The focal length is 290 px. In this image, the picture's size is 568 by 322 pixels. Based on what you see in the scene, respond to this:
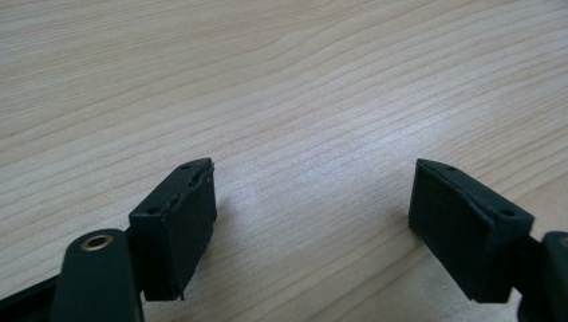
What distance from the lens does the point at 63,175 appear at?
113 millimetres

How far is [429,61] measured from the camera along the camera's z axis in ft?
0.469

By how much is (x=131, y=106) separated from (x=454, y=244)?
0.434ft

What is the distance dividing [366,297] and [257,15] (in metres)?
0.147

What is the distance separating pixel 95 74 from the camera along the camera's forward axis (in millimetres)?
139

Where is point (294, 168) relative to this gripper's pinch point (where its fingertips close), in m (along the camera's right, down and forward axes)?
(-0.006, -0.005, 0.001)

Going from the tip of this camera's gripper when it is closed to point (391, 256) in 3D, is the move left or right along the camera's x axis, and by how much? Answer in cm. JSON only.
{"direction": "right", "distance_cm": 2.7}

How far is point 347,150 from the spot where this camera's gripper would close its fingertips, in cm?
2.0

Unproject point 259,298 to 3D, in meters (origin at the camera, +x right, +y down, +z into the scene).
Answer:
(-0.008, 0.043, 0.092)

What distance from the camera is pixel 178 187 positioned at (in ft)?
0.237

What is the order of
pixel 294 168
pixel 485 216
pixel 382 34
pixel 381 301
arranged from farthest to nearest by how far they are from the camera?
pixel 382 34, pixel 294 168, pixel 381 301, pixel 485 216

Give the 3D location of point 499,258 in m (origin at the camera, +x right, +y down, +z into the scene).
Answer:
(0.046, 0.021, 0.062)

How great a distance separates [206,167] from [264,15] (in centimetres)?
11.2

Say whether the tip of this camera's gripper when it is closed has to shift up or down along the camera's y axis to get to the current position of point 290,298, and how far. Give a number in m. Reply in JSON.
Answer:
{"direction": "down", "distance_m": 0.036}

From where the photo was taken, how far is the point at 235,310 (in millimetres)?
90

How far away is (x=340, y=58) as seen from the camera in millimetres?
144

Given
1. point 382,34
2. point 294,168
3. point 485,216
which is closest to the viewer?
point 485,216

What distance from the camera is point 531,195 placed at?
0.356 feet

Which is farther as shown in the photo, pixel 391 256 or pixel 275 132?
pixel 275 132

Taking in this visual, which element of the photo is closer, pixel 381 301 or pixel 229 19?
pixel 381 301

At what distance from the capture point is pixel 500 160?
0.116 metres

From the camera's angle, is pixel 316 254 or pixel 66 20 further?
pixel 66 20

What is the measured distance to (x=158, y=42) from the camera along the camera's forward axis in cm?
15.0

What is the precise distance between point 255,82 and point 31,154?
0.319ft

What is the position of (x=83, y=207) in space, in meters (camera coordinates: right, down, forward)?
(-0.074, 0.017, 0.106)

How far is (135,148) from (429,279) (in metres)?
0.119

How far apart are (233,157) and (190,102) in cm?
3.6
